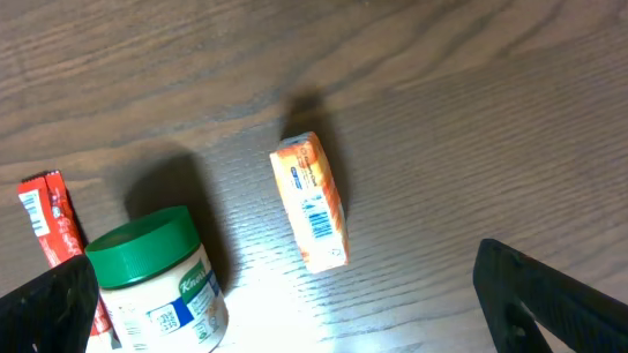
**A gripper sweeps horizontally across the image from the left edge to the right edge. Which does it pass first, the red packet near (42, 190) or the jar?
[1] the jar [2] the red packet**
[2]

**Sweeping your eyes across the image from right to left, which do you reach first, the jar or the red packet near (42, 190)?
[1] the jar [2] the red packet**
[1]

